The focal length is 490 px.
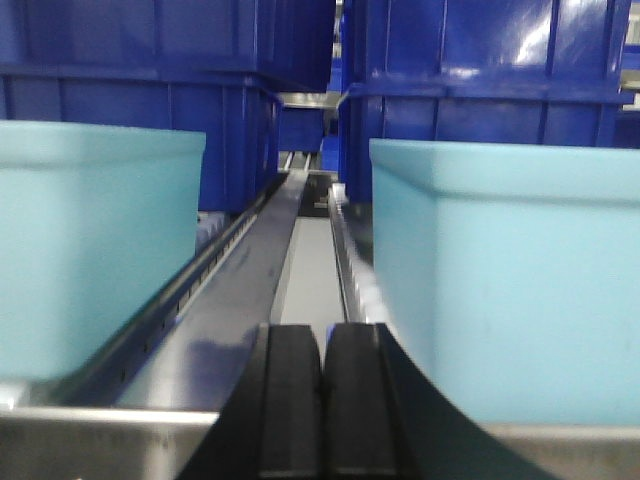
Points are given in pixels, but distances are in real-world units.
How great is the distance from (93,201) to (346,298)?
7.94 inches

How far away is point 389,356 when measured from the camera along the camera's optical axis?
0.098 m

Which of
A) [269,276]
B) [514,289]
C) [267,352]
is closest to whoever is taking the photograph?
[267,352]

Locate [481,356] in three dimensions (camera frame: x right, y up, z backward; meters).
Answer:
(0.070, -0.057, -0.214)

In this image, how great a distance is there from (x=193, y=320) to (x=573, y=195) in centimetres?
21.2

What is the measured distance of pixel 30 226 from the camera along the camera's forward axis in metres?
0.215

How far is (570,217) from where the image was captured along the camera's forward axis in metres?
0.203

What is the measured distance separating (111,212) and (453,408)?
220 millimetres

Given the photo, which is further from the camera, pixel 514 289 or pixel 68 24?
pixel 68 24

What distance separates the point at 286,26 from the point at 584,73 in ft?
1.262

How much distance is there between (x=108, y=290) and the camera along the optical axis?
26.1 cm

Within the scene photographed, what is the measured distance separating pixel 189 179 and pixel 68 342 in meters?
0.195

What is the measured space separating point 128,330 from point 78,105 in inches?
15.75

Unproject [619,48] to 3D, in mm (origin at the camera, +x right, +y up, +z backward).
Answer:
(361, 211, -600)

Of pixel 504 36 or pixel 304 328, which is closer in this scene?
pixel 304 328

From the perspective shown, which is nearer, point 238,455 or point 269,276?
point 238,455

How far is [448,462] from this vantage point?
6.6 centimetres

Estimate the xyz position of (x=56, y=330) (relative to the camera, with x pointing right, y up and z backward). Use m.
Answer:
(-0.118, -0.048, -0.225)

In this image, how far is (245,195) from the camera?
2.053 ft

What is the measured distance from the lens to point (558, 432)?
215 millimetres

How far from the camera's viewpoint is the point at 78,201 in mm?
227

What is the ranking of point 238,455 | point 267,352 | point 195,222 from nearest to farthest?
point 238,455 < point 267,352 < point 195,222

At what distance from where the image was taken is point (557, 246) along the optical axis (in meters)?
0.205
